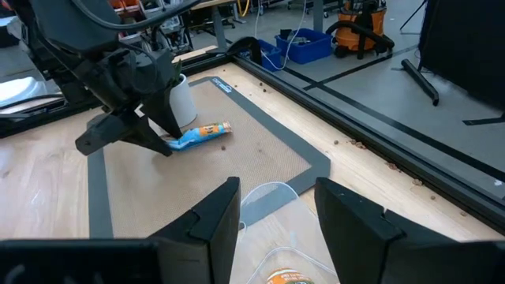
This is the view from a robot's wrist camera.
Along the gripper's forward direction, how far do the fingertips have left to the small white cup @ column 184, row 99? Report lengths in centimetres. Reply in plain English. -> Along the gripper's pointing direction, the small white cup @ column 184, row 99 lies ahead of the fingertips by 33.7 cm.
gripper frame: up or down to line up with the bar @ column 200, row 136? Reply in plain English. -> In gripper coordinates, pointing straight at the bar @ column 200, row 136 requires the gripper to move down.
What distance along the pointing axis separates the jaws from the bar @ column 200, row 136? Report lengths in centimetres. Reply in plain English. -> The gripper's remaining advance to be level with the bar @ column 200, row 136 is 27.5 cm.
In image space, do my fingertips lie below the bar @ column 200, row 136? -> Yes.
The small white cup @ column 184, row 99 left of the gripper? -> Yes
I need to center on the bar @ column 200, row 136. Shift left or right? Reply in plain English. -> Compared with the jaws, the bar @ column 200, row 136 is off to the left.
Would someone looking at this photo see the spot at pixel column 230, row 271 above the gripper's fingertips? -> No.
